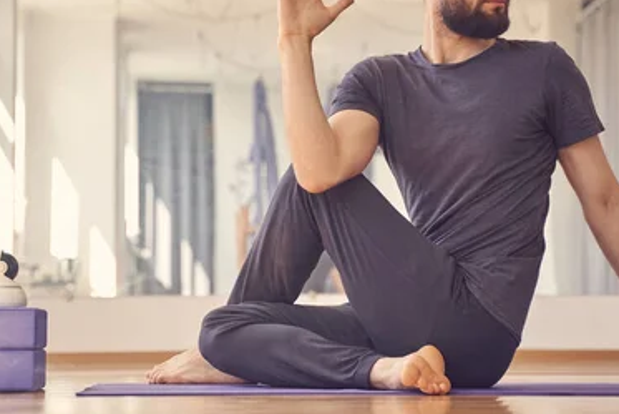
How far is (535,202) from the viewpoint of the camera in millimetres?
2684

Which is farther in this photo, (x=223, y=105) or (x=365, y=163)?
(x=223, y=105)

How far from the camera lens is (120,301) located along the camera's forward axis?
5651 millimetres

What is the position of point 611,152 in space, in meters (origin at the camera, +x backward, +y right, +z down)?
(-5.79, 1.20, -0.22)

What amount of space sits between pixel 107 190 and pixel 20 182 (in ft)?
1.11

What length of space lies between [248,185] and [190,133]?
30 cm

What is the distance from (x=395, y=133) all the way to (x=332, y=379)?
47 cm

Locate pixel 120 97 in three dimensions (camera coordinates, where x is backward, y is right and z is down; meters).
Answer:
(-5.62, -0.74, -0.43)

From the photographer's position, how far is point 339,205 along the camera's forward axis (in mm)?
2584

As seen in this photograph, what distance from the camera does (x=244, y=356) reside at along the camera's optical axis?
2767 millimetres

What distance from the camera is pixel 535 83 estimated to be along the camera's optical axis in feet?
8.87

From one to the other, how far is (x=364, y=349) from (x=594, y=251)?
3148 mm

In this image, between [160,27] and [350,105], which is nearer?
[350,105]

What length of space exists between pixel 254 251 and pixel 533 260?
52cm

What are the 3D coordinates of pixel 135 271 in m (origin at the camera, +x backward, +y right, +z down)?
(-5.63, -0.68, 0.25)

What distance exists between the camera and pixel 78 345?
5.62 meters

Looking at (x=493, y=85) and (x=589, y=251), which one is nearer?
(x=493, y=85)

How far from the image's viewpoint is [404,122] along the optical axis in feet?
8.87

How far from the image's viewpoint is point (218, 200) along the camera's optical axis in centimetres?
561

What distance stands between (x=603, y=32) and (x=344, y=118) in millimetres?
3292

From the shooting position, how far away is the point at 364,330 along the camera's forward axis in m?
2.79
